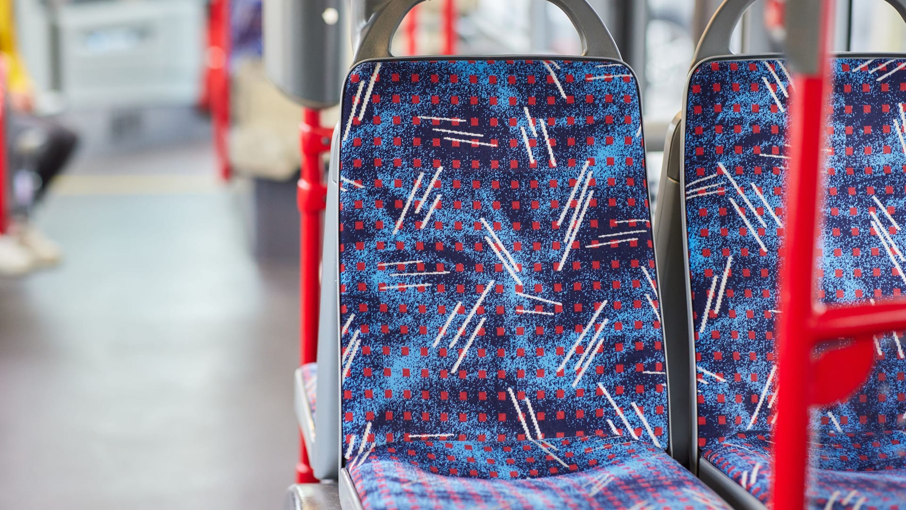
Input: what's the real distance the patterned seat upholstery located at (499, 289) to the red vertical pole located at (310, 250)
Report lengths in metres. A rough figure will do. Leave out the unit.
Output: 0.6
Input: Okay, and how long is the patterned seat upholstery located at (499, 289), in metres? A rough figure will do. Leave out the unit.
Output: 0.7
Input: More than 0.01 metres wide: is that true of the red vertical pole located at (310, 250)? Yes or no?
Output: Yes
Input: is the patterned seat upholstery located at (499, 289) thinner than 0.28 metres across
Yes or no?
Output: No
